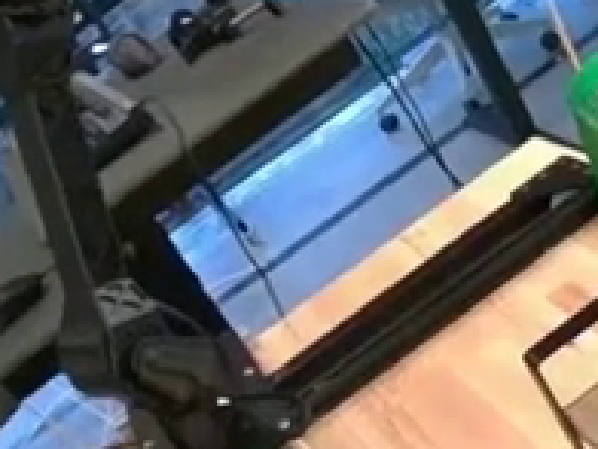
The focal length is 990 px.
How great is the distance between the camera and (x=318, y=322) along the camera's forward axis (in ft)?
2.968

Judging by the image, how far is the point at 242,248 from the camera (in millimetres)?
3398

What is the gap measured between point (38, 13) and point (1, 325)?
565 mm

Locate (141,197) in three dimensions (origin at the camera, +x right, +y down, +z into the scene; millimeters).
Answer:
(-170, -27, 1083)

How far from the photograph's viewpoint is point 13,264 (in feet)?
4.542

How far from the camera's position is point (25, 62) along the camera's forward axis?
27.07 inches

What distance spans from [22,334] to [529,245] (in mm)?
606

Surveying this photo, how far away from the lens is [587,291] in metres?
0.730

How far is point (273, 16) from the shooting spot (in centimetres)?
134.9

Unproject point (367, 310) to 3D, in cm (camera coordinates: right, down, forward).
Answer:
(6.0, 7.5, 84.9)

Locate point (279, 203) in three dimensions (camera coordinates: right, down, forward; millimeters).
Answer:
(-69, -68, 3588)

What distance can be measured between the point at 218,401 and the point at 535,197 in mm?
323

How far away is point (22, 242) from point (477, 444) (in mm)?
955

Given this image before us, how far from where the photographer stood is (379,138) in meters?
3.578

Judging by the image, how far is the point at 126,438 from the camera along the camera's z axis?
35.78 inches

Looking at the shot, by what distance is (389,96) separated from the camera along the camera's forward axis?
3720mm
